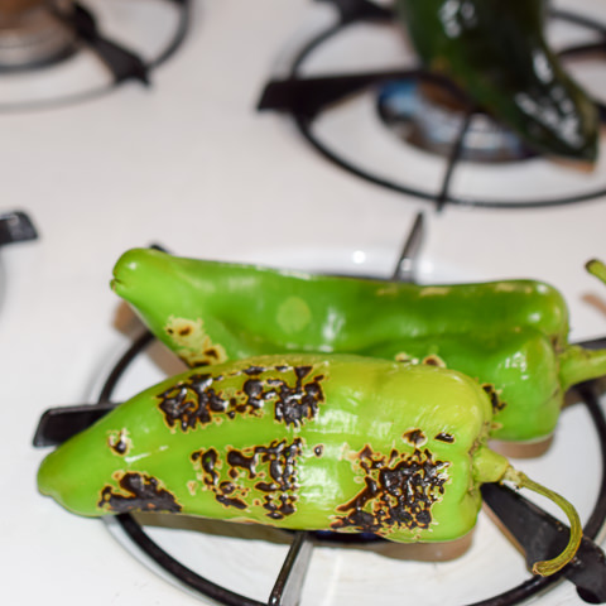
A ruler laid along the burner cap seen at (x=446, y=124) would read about 77 millimeters.
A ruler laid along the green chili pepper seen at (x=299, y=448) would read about 168 millimeters.
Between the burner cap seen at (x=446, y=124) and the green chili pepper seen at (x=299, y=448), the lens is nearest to the green chili pepper.
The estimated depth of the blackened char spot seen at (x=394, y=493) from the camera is 499 millimeters.
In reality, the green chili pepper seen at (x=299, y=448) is 56 millimeters wide.
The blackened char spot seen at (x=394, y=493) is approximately 30 millimeters in width.
